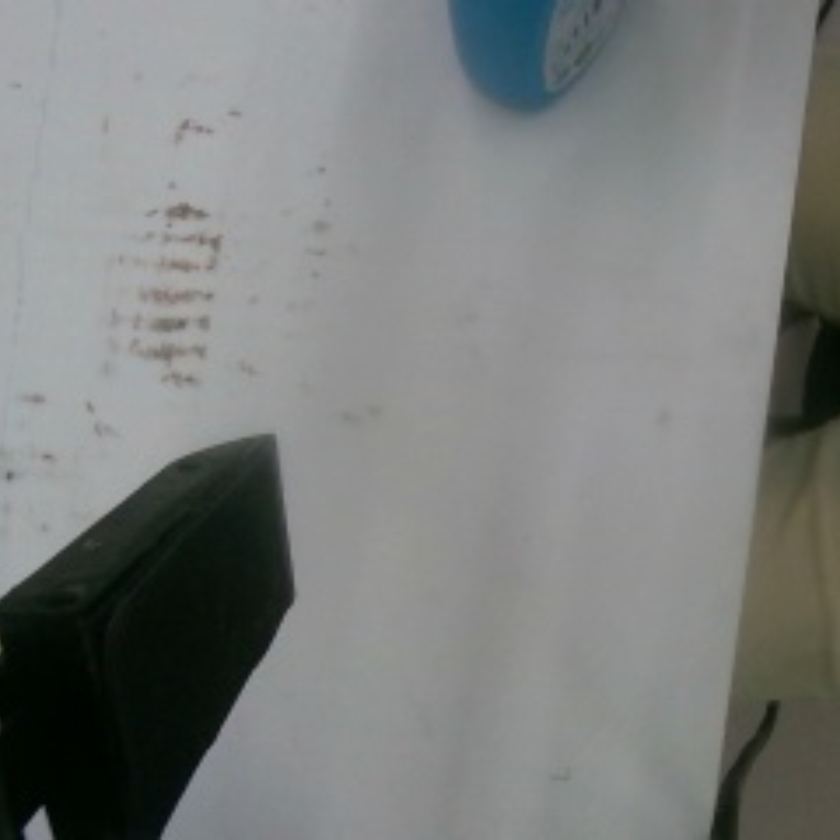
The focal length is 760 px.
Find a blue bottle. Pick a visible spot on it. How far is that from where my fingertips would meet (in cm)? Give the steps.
Where the fingertips would meet: at (604, 465), depth ≈ 11.2 cm
Blue bottle: at (533, 43), depth ≈ 24.4 cm
Forward = object depth - fingertip depth = 24.4 - 11.2 = 13.2 cm
Right of the fingertips ≈ -1.0 cm
Down from the fingertips ≈ -12.9 cm
Total distance = sqrt(forward^2 + right^2 + down^2) = sqrt(13.2^2 + (-1.0)^2 + (-12.9)^2) = 18.5 cm
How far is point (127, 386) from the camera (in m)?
0.300
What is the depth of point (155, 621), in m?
0.065
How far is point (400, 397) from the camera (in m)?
0.300
